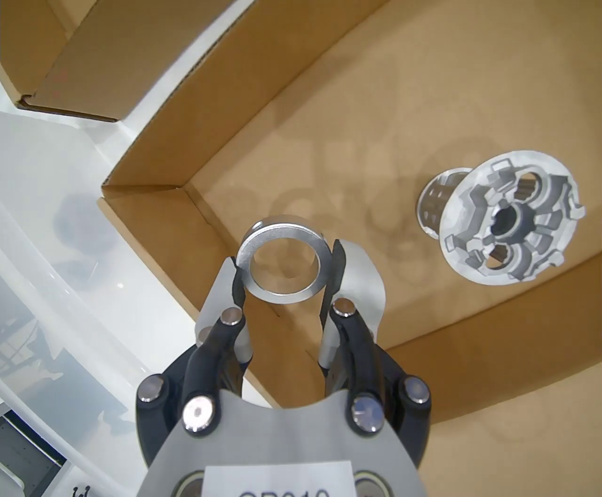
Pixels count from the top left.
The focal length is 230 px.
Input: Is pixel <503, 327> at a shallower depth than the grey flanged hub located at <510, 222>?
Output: no
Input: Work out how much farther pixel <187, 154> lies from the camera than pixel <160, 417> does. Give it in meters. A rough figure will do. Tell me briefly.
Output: By about 0.08m.
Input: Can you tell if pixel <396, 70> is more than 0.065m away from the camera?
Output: yes
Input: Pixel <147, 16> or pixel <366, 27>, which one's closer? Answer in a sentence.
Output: It looks like pixel <147, 16> is nearer.
